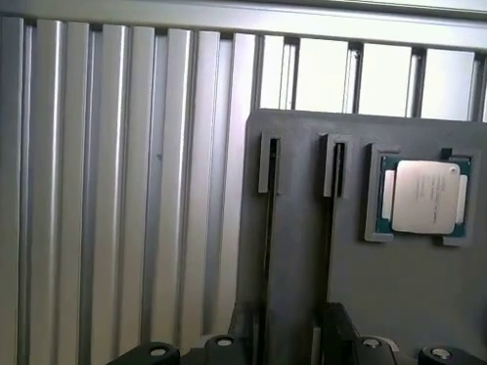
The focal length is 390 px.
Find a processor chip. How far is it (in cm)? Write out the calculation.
Location: (426, 189)
Opposite edges: (426, 233), (431, 161)
Span in pixels = √((431 - 426)² + (233 - 161)²) = 72 px
Physical span ≈ 4.2 cm
Distance from the camera = focal length × physical span / span in pixels = 390 × 4.2 / 72 = 22.8 cm
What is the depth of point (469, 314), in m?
0.243
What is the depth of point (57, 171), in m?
0.244
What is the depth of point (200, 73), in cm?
24.0
